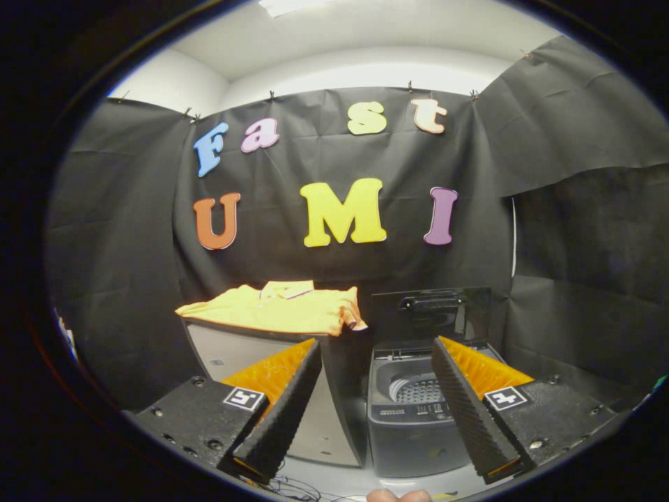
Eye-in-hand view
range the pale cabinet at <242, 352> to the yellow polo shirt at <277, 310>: 14.0 centimetres.
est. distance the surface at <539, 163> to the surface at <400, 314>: 81.8 centimetres.
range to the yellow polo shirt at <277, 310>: 47.7 centimetres.
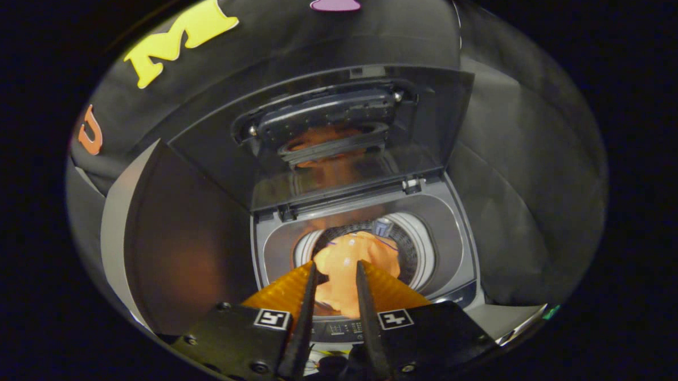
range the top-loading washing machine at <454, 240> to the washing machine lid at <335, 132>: 27.8 centimetres.
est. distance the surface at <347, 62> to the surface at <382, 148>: 44.4 centimetres.
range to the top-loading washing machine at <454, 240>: 26.1 centimetres.
